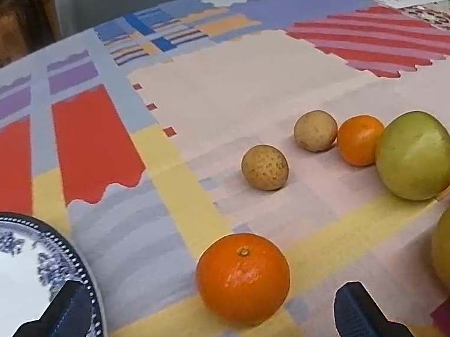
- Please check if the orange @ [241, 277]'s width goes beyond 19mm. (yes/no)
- yes
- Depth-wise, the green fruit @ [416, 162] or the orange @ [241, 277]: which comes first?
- the orange
